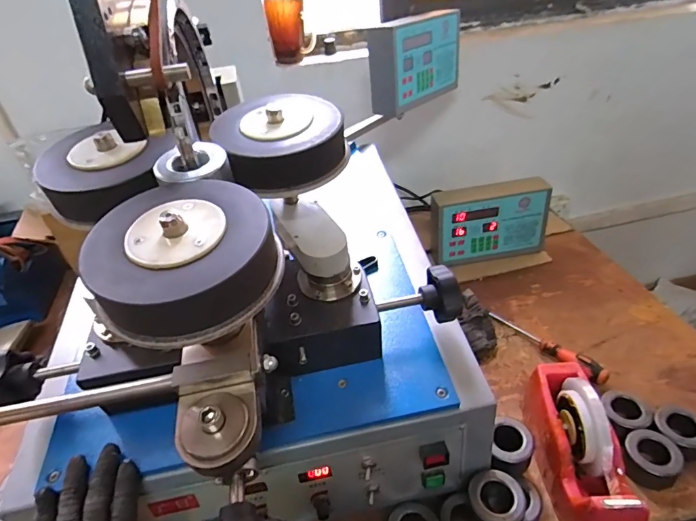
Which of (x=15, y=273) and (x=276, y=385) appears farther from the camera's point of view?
(x=15, y=273)

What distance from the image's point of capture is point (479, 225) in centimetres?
86.1

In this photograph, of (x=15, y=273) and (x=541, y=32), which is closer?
(x=15, y=273)

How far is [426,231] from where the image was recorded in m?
0.98

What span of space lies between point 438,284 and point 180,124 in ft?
0.97

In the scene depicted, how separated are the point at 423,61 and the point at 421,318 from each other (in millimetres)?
530

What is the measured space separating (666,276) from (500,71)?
3.223 feet

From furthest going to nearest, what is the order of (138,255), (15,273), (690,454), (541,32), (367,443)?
(541,32)
(15,273)
(690,454)
(367,443)
(138,255)

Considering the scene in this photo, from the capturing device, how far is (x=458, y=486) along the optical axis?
50.7 centimetres

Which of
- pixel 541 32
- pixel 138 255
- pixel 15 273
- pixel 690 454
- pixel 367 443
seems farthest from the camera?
pixel 541 32

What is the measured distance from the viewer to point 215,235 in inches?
12.11

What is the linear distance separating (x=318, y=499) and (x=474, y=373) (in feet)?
0.73

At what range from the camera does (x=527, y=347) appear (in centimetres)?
72.0

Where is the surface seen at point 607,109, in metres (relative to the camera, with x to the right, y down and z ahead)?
(0.643, -0.374, 1.074)

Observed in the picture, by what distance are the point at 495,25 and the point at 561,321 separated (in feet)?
2.20

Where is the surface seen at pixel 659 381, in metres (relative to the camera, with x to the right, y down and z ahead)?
(0.465, 0.181, 0.649)

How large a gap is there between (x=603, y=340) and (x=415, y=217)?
0.46m

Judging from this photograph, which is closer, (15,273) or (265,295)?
(265,295)

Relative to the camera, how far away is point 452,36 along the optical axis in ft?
2.81

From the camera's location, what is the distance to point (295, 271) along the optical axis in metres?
0.49

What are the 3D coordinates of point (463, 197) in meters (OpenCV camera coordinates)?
(0.226, -0.122, 0.844)

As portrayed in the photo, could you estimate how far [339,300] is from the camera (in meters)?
0.47

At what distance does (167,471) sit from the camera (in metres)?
0.43
